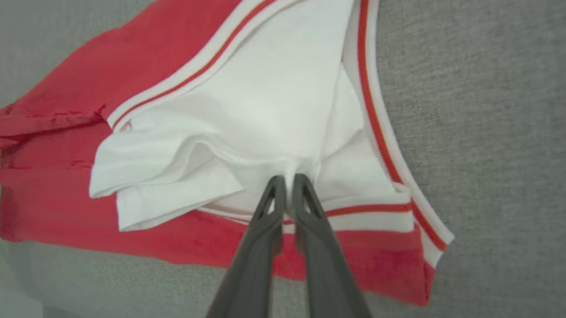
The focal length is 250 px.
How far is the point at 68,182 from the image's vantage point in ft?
0.644

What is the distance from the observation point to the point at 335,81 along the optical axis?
10.8cm

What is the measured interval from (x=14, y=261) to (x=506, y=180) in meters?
0.465

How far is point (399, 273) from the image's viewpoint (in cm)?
10.9

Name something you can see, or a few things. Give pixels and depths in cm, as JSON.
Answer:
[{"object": "bunched white sleeve", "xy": [268, 106], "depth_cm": 11.8}]

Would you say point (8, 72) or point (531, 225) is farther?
point (8, 72)

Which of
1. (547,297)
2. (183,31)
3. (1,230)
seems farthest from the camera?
(1,230)

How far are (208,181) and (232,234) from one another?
40 millimetres

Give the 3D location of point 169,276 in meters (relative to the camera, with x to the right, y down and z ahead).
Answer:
(-0.077, 0.080, 0.165)

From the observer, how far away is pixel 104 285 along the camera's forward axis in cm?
19.7

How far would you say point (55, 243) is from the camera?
22.7 centimetres

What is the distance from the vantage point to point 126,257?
18.5 cm

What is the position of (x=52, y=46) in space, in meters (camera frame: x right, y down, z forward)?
(-0.228, -0.112, 0.234)

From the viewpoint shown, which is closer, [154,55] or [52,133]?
[154,55]

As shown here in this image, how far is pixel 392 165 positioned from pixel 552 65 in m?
0.070

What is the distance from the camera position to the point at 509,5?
97 millimetres

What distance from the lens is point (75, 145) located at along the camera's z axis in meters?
0.196
